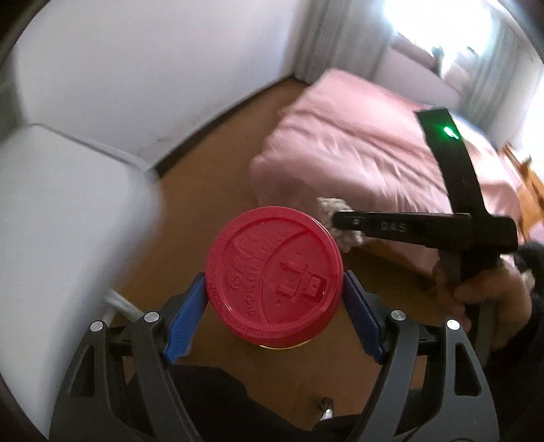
From the lens, the red plastic cup lid at (274, 275) is about 11 cm away.
Looking through the camera, the point at (239, 107) is about 148 cm away.
The pink bed at (357, 143) appears at a camera distance of 68 cm.
Along the camera's viewing axis, the point at (104, 163) is 11 cm out.
The red plastic cup lid at (274, 275) and the pink bed at (357, 143) sit about 72 cm from each other.
Looking at the point at (290, 325) and the point at (308, 77), the one further back is the point at (308, 77).
The real-world distance between the point at (308, 77) and the point at (239, 107) is approximately 152 cm.
